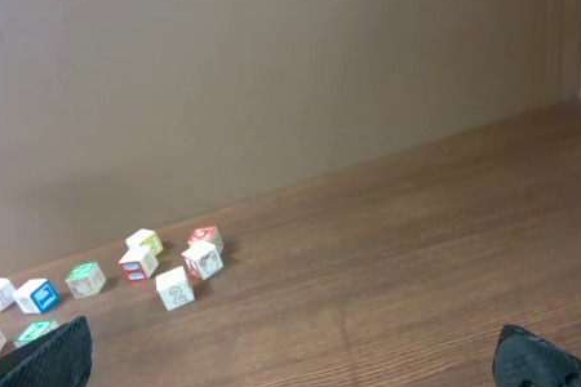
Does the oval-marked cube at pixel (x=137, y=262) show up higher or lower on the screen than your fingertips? In the picture, the oval-marked cube at pixel (x=137, y=262) appears higher than the fingertips.
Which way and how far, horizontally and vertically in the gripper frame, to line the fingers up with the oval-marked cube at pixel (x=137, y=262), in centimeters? It's 18.8 cm to the left and 21.3 cm down.
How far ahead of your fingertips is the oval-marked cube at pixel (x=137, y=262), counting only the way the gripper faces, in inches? 13.6 in forward.
